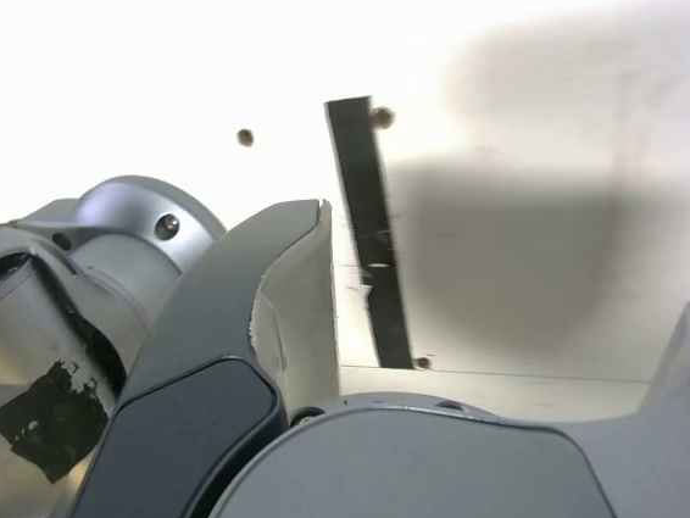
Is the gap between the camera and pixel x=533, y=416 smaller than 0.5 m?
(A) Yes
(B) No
A
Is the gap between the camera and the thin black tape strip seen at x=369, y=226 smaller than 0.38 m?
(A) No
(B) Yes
B
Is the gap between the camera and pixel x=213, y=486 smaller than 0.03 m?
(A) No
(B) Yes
A
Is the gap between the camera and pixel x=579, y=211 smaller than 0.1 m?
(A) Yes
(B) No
B
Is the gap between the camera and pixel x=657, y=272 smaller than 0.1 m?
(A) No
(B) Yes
A
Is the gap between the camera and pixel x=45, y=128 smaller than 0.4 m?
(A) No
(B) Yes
B
